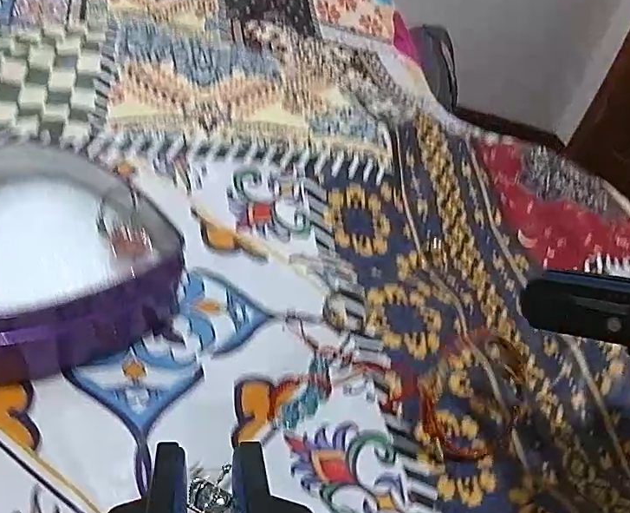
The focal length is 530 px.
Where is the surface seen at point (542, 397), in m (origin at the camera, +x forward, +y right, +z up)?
(0.252, 0.120, -0.067)

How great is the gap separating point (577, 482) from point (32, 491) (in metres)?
0.226

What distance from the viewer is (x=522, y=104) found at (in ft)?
6.769

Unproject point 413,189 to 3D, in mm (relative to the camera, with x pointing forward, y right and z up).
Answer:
(329, 62, 42)

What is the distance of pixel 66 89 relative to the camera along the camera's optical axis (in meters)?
0.268

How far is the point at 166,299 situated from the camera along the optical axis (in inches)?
7.33

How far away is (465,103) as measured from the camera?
1998mm

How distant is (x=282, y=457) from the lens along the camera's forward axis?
0.169 m

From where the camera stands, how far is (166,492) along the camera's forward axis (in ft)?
0.294

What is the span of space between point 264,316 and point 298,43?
1.722 feet

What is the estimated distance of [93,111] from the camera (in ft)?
0.875

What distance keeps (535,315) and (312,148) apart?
165 mm

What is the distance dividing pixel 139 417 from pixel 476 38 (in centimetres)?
194.6

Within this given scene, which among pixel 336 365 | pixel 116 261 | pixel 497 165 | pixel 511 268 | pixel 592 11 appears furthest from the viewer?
pixel 592 11

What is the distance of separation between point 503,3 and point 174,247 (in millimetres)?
1912

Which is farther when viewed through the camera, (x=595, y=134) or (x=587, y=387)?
(x=595, y=134)

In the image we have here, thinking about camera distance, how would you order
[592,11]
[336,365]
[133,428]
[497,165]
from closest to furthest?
[133,428] < [336,365] < [497,165] < [592,11]

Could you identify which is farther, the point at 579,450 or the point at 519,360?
the point at 519,360

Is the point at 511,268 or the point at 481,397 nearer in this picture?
the point at 481,397

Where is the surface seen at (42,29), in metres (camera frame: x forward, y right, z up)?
(0.302, -0.173, 0.159)

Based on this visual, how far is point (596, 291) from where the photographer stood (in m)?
0.159

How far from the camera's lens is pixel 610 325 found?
5.89 inches

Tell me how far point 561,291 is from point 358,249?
0.131 meters
